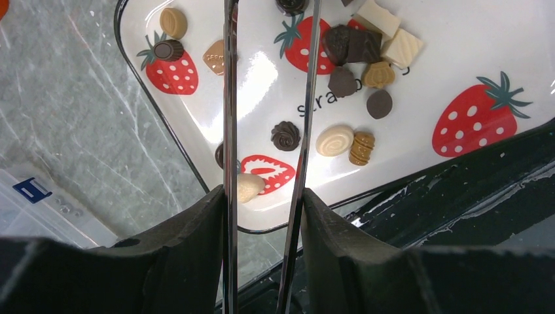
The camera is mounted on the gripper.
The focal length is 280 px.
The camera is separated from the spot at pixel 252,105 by two hundred seventy-eight millimetres.
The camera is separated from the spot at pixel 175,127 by two hundred eighty-one millimetres.
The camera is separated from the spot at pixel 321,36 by two hundred fifty millimetres.
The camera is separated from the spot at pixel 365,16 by two hundred twenty-three millimetres.
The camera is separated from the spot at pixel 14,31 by two hundred seventy-nine millimetres.
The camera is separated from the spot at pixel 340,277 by sixty-three millimetres.
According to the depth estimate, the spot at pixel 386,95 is two hundred forty-seven millimetres from the camera.
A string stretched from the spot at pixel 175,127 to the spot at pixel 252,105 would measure eighty millimetres.
